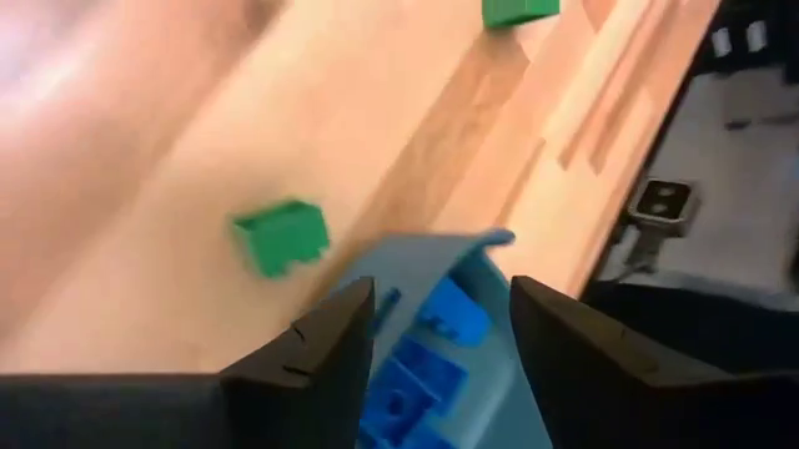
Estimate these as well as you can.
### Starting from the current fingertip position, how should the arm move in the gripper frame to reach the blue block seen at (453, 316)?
right by 0.017 m, down by 0.064 m and forward by 0.093 m

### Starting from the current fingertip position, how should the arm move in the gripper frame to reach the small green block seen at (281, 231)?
left by 0.058 m, up by 0.000 m and forward by 0.052 m

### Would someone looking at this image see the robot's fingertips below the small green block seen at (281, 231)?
yes

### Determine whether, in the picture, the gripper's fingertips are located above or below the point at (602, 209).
below

